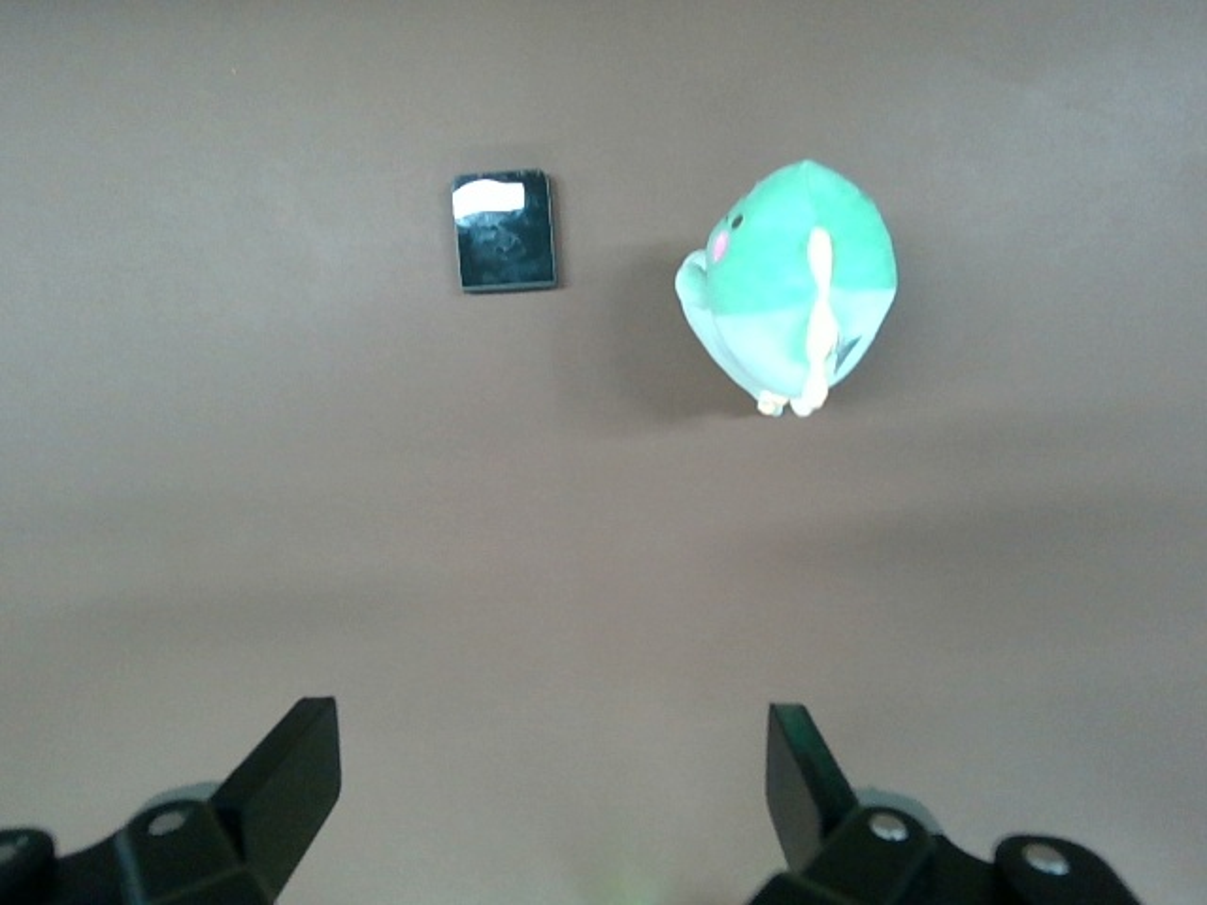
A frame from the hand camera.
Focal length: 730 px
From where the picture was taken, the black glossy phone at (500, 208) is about 54.5 cm away.
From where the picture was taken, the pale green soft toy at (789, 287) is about 38.3 cm away.
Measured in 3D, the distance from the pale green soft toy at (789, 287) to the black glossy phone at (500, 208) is 25.8 cm.
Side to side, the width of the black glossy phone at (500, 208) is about 7.3 cm.
